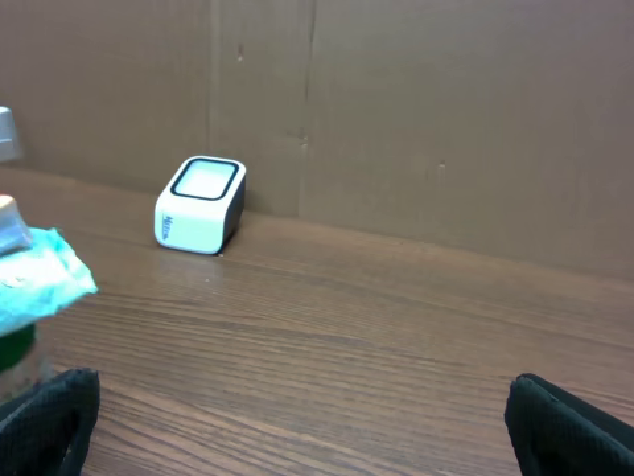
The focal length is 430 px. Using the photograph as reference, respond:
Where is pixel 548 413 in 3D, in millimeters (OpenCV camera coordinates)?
(43, 32, 80)

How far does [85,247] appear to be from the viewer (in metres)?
0.509

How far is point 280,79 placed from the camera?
1.903 feet

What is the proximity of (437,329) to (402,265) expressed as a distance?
0.135 meters

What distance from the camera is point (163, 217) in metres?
0.509

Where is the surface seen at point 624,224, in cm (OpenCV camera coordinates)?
(39.0, -1.8, 55.2)

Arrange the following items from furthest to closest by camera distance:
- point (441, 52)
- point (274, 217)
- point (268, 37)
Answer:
point (274, 217)
point (268, 37)
point (441, 52)

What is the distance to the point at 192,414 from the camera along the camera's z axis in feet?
1.013

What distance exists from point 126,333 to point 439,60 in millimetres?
466

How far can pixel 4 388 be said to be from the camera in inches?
7.70

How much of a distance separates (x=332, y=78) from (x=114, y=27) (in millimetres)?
329

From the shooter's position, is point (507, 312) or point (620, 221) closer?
point (507, 312)

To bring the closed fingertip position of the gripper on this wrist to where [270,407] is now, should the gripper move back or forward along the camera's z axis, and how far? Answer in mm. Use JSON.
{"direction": "forward", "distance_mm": 227}

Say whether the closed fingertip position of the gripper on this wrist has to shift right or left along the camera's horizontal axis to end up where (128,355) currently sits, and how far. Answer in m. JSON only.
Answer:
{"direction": "left", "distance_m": 0.156}

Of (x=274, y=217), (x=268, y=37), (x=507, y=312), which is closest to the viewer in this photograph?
(x=507, y=312)

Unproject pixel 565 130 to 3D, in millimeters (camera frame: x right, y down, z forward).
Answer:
(302, -131, 525)

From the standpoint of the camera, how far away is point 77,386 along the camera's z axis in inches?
3.42

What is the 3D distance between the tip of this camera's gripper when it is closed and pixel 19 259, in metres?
0.169

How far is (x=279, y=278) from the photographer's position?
0.492 metres

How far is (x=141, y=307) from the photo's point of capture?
16.37 inches

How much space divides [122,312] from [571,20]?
1.874ft

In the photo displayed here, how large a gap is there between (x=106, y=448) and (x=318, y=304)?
0.774 ft

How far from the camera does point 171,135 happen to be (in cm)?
65.0

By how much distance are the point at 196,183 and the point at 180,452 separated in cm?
33.8

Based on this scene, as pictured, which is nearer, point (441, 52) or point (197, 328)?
point (197, 328)

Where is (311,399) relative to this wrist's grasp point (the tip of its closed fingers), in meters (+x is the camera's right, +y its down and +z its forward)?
(-0.002, 0.092, 0.239)

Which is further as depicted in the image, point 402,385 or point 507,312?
point 507,312
